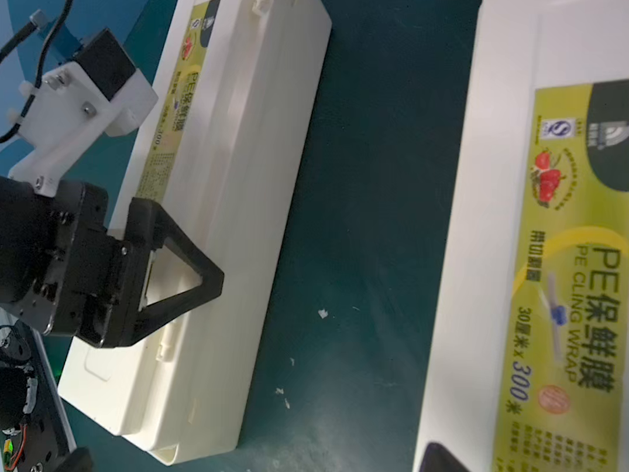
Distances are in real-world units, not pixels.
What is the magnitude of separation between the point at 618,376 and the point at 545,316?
0.023m

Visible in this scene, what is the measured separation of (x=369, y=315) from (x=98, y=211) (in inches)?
6.90

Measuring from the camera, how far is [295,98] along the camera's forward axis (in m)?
0.314

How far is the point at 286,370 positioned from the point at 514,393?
16.5 centimetres

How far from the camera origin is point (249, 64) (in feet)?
0.852

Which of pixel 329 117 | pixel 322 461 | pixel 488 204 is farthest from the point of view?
pixel 329 117

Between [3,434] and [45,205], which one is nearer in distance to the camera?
[45,205]

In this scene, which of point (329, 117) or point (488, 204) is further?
point (329, 117)

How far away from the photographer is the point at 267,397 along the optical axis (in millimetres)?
278

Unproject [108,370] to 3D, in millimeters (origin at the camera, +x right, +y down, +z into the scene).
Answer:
(-125, 76, 218)

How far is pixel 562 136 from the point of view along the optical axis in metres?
0.162

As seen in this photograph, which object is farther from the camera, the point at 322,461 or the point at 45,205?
the point at 322,461

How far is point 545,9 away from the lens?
0.591ft

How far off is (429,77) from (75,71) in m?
0.231

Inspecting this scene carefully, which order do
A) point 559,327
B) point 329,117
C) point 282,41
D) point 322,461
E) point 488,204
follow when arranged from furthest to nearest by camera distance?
point 329,117 → point 282,41 → point 322,461 → point 488,204 → point 559,327

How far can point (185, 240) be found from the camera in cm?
20.4

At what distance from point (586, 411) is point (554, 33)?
0.131 m

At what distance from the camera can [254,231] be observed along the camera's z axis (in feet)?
0.922

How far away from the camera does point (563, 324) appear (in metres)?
0.144

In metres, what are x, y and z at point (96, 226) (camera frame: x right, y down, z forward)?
(-0.100, -0.004, 0.166)

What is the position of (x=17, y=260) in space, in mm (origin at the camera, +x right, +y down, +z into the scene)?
(-133, 10, 157)

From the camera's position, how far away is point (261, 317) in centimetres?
29.4

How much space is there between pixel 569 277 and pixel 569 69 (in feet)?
0.246
